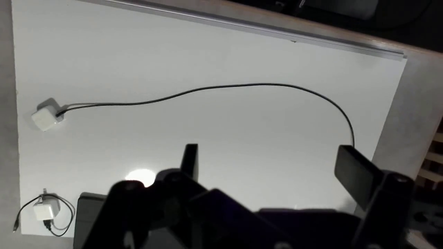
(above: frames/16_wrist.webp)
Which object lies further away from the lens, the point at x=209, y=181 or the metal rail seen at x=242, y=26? The point at x=209, y=181.
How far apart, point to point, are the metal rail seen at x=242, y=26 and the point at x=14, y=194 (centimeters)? 68.9cm.
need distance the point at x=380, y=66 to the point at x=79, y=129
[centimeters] 74.5cm.
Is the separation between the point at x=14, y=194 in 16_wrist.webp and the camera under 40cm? No.
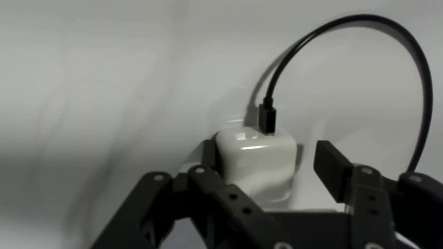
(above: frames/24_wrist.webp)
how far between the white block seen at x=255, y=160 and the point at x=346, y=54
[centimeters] 9.5cm.
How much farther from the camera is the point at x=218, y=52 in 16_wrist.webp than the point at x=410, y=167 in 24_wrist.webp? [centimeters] 36.8cm.
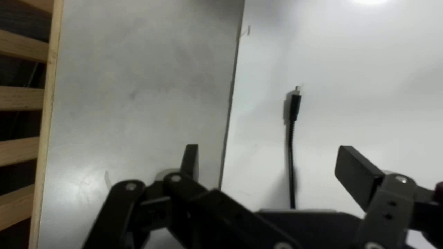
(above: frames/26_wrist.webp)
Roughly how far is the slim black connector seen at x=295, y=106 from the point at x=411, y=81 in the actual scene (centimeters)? 9.2cm.
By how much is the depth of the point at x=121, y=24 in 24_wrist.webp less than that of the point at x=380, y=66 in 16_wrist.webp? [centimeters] 49.4cm.
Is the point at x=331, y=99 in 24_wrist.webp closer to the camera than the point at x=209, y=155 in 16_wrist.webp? Yes.
